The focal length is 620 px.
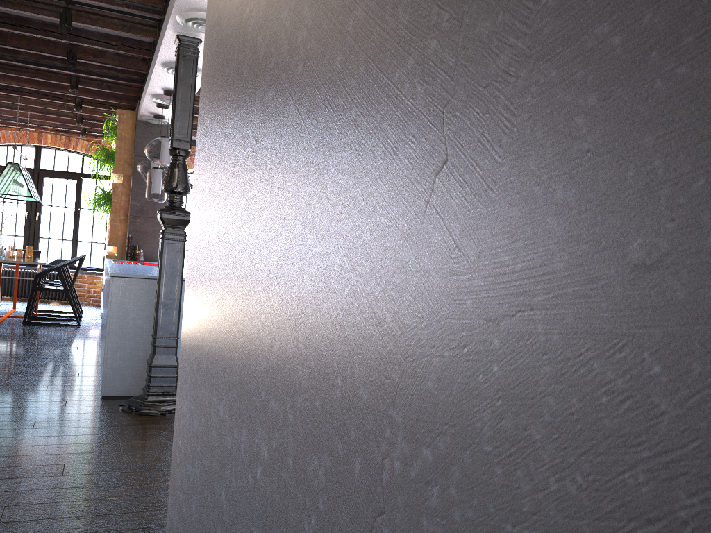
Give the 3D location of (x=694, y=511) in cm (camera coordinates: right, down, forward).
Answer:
(18, 13, 32)

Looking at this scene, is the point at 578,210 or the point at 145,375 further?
the point at 145,375

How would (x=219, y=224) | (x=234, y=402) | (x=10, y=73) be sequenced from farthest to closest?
(x=10, y=73) → (x=219, y=224) → (x=234, y=402)

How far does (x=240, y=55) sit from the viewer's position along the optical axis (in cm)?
155

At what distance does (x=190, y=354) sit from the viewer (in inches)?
78.2

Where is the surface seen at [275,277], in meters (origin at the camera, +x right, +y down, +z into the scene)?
(-0.14, 0.01, 1.10)

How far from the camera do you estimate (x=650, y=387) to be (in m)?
0.35

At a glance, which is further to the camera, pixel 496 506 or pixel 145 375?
pixel 145 375

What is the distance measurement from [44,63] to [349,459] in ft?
20.3

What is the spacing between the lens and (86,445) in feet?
10.4

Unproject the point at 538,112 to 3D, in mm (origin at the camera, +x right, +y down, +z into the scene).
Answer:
(136, -118, 458)

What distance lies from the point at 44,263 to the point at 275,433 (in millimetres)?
6654

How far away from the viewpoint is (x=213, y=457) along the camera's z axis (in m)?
1.52

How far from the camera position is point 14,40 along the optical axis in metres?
5.20

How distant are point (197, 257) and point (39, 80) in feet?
19.2

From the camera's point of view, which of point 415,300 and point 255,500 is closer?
point 415,300

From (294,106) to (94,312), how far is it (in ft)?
27.8

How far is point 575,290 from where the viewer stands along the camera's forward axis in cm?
41

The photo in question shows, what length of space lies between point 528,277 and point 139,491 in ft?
8.60

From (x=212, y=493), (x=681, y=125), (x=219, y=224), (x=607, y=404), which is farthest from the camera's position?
(x=219, y=224)

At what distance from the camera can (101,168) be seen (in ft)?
23.3

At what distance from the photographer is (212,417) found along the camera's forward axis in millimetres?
1569

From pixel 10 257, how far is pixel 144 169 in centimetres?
228
